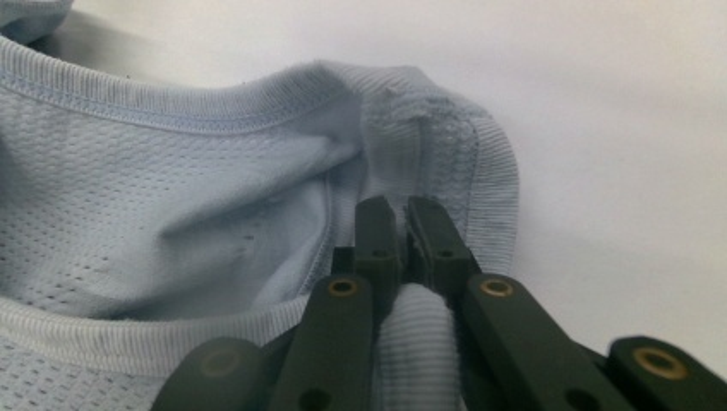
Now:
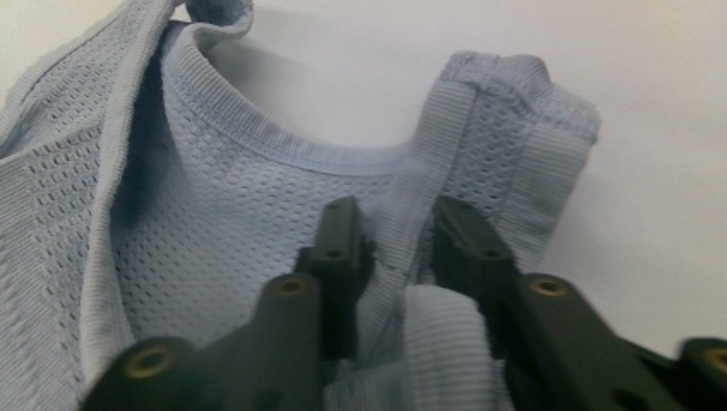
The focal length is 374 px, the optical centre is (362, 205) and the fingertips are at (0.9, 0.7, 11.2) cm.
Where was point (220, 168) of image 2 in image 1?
[53, 137]
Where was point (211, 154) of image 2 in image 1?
[40, 126]
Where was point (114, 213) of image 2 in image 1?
out of view
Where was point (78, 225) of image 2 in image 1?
out of view
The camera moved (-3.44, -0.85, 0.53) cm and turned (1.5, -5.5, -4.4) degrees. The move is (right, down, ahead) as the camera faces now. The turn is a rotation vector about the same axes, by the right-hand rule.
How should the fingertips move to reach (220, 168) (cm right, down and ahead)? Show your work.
Same point in image 1: (53, 137)
Lens distortion: small
With the camera's turn undone = (53, 137) rotated by (-1.5, 5.5, 4.4) degrees = (116, 131)
Parallax in x = 116 − 220 = -104 px
Pixels from centre = 116 − 362 = -246 px
Depth = (focal length × move right − pixels from centre × move ahead) ÷ parallax = (374 × (-3.44) − (-246) × 0.53) ÷ (-104) = (-1286.56 − (-130.38)) ÷ (-104) = -1156.18 ÷ (-104) = 11.1 cm
Right of the camera = (x − centre x) × depth ÷ focal length = (220 − 362) × 11.1 ÷ 374 = -4.2 cm
Down from the camera = (y − centre y) × depth ÷ focal length = (168 − 205) × 11.1 ÷ 374 = -1.1 cm
Offset = (right, down, depth) − fingertips = (-4.2, -1.1, 11.1) − (0.9, 0.7, 11.2) = (-5.1, -1.8, -0.1) cm
Between the fingers? no
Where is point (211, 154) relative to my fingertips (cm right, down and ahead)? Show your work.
Same point in image 1: (40, 126)
Lens distortion: small
With the camera's turn undone = (40, 126) rotated by (-1.5, 5.5, 4.4) degrees = (105, 120)
Parallax in x = 105 − 211 = -106 px
Pixels from centre = 105 − 362 = -257 px
Depth = (focal length × move right − pixels from centre × move ahead) ÷ parallax = (374 × (-3.44) − (-257) × 0.53) ÷ (-106) = (-1286.56 − (-136.21)) ÷ (-106) = -1150.35 ÷ (-106) = 10.9 cm
Right of the camera = (x − centre x) × depth ÷ focal length = (211 − 362) × 10.9 ÷ 374 = -4.4 cm
Down from the camera = (y − centre y) × depth ÷ focal length = (154 − 205) × 10.9 ÷ 374 = -1.5 cm
Offset = (right, down, depth) − fingertips = (-4.4, -1.5, 10.9) − (0.9, 0.7, 11.2) = (-5.3, -2.2, -0.3) cm
Between the fingers? no
